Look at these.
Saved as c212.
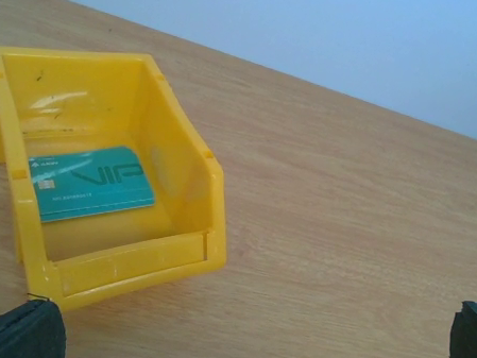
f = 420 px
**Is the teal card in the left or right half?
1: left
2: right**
1: left

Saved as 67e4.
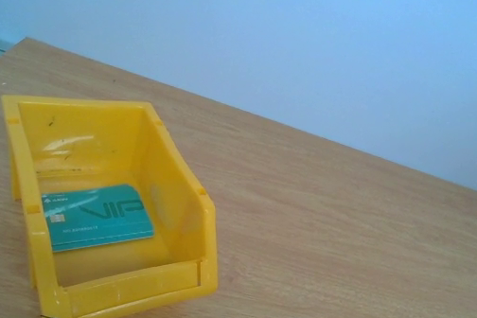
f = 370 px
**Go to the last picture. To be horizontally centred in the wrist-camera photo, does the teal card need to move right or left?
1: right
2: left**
1: right

